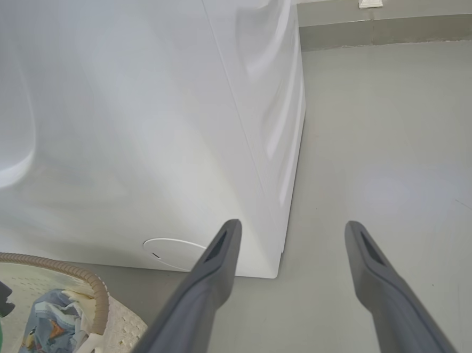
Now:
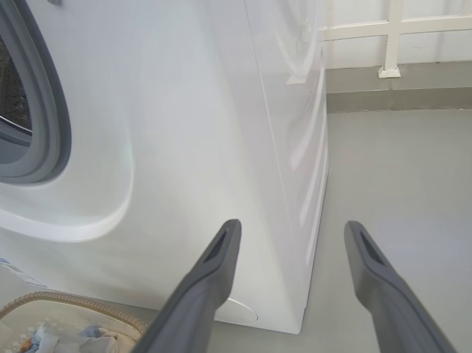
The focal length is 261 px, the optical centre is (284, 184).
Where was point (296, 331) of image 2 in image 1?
[273, 275]
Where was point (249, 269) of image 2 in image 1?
[204, 205]
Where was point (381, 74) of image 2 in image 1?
[361, 4]
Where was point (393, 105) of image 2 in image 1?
[375, 39]
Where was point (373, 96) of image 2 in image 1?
[353, 29]
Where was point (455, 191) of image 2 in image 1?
[441, 125]
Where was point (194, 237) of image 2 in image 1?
[125, 166]
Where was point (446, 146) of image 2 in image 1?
[432, 79]
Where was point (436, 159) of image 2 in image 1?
[420, 93]
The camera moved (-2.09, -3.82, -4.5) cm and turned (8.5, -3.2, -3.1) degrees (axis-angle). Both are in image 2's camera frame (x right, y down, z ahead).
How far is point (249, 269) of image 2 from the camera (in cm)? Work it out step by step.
In image 1: (204, 205)
Lens distortion: small
Without the rotation = (204, 205) rotated by (-8.5, 3.2, 3.1) degrees = (216, 240)
Parallax in x = 216 − 249 = -33 px
Pixels from centre = 216 − 284 = -68 px
Depth = (focal length × move right − pixels from centre × move ahead) / parallax = (261 × (-2.09) − (-68) × (-4.5)) / (-33) = (-545.49 − 306) / (-33) = -851.49 / (-33) = 25.8 cm
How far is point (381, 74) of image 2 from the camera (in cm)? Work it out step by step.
In image 1: (361, 4)
Lens distortion: too large to triangulate
Depth ≈ 83.4 cm
